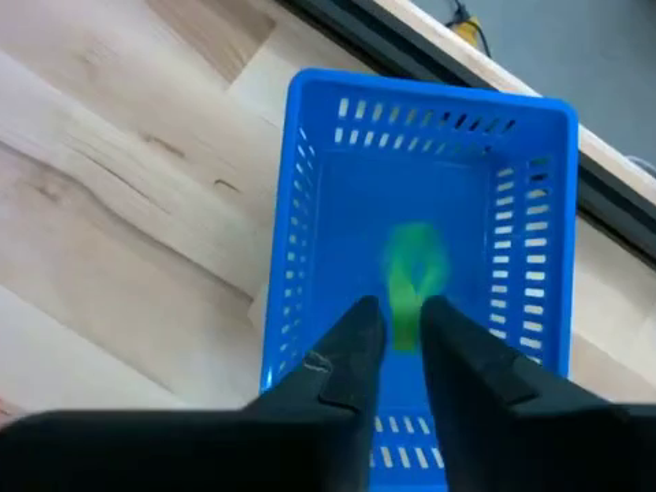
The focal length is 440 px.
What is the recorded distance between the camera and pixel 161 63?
218mm

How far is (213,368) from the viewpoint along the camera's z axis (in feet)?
0.694

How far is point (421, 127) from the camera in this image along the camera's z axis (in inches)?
7.31

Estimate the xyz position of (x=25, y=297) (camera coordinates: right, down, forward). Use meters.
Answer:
(-0.135, 0.023, 0.210)

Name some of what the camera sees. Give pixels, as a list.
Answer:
- blurred bright green rubber band [412,279]

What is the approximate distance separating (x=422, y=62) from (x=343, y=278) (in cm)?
10.9

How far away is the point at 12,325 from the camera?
0.210m

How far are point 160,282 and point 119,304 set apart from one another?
0.067 feet

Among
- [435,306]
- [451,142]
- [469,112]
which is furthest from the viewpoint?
[451,142]

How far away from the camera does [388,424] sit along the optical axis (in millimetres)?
195

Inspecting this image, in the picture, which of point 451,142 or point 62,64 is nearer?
point 451,142

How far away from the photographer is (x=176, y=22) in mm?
219

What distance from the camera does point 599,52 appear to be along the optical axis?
42.24 inches

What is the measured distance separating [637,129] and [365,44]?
1.174 m

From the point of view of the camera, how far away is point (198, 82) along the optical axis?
0.715ft

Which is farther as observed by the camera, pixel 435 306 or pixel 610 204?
pixel 610 204

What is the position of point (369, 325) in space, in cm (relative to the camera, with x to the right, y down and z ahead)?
(0.8, 1.5, 8.5)
